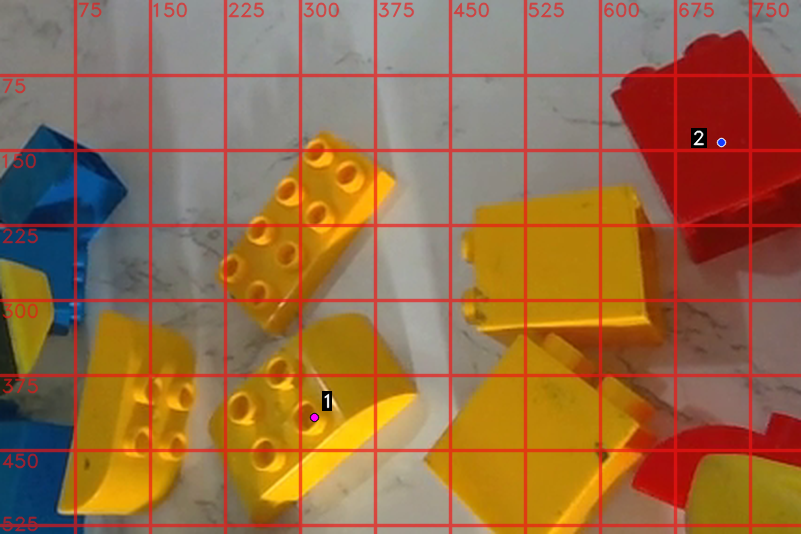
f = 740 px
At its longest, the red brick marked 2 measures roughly 0.048 meters.
